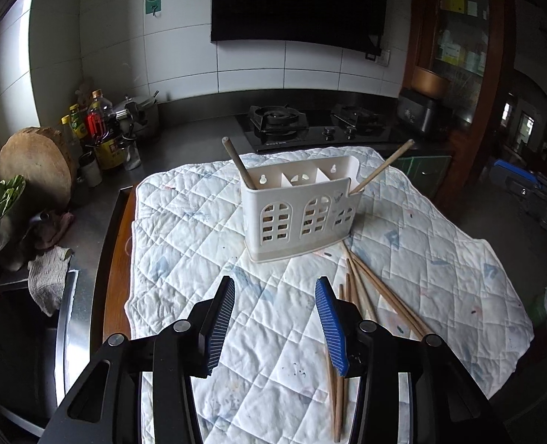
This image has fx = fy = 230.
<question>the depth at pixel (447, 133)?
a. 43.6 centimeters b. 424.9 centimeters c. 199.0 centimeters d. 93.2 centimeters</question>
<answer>d</answer>
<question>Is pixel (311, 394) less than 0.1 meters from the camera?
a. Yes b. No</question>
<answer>b</answer>
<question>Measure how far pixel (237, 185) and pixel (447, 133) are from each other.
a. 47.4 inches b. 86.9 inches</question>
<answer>a</answer>
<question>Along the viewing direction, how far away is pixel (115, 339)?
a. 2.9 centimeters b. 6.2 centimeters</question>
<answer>b</answer>
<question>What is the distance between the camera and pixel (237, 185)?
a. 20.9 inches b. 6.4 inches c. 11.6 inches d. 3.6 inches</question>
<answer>a</answer>
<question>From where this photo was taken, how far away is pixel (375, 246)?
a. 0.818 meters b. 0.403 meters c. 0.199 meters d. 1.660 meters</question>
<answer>b</answer>
